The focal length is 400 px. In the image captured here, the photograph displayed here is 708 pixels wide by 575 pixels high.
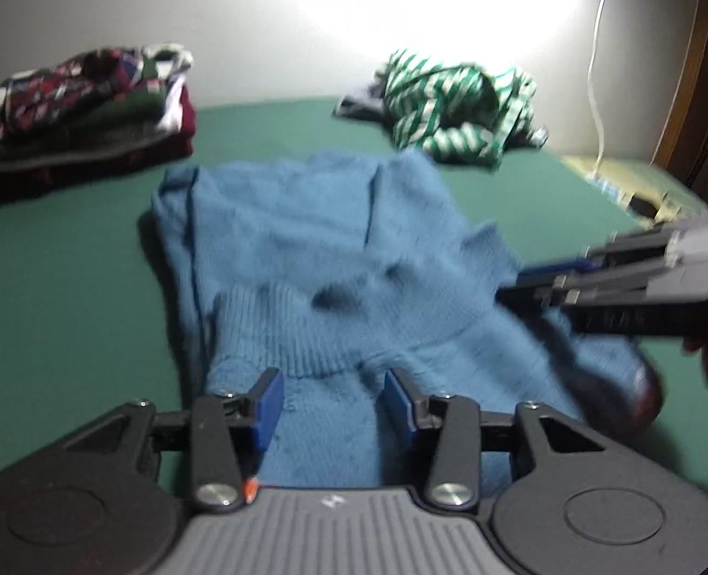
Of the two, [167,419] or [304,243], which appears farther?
[304,243]

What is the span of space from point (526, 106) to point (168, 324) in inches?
21.05

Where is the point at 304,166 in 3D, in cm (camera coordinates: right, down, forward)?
(-5.0, -12.3, 39.2)

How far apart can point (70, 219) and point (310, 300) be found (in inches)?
10.71

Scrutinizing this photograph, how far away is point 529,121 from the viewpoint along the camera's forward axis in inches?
19.89

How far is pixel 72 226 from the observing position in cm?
29.9

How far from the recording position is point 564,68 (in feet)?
2.422

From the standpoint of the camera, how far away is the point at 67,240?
283mm

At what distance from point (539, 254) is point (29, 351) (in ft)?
1.337

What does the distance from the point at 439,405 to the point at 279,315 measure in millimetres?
102

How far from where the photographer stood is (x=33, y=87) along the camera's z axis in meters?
0.299

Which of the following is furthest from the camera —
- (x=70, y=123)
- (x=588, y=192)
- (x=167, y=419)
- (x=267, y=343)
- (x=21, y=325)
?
(x=588, y=192)

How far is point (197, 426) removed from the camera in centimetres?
8.2

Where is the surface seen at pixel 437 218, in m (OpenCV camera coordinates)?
(0.065, -0.053, 0.303)

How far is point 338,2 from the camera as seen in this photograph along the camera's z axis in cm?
51.7

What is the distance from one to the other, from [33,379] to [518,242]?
39.1 cm

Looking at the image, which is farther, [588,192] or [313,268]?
[588,192]

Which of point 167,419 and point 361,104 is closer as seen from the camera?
point 167,419

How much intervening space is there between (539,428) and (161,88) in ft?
1.435

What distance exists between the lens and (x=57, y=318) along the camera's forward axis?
0.221m

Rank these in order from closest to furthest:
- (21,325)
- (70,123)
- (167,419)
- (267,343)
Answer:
(167,419) → (267,343) → (21,325) → (70,123)

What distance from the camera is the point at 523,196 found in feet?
1.353

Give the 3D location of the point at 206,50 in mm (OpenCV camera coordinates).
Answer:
(-220, -358, 496)
